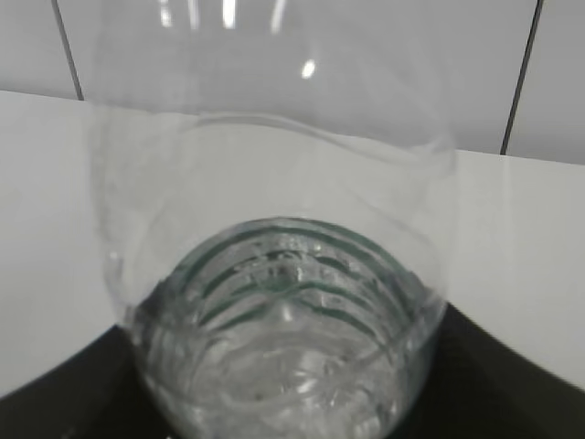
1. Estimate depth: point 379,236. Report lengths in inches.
Estimated at 10.2 inches.
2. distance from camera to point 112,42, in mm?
Maybe 417 millimetres.
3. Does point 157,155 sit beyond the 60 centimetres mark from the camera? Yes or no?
no
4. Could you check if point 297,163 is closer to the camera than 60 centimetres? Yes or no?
yes
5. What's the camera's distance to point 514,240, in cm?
24.7 centimetres from the camera.
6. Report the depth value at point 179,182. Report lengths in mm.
Roughly 320 millimetres.
